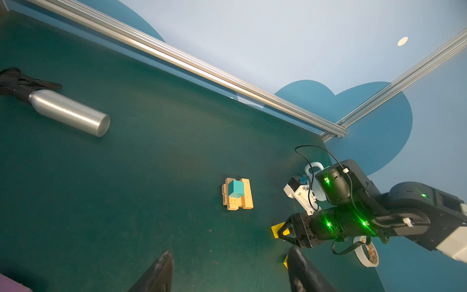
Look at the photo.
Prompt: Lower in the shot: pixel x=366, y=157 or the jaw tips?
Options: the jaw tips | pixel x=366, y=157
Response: the jaw tips

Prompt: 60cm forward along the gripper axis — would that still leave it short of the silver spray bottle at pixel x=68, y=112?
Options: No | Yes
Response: No

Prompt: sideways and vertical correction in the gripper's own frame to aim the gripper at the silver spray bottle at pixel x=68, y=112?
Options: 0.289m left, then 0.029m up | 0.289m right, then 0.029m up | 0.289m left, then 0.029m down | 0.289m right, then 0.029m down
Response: 0.289m left, then 0.029m up

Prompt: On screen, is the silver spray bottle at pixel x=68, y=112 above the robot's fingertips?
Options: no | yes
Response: yes

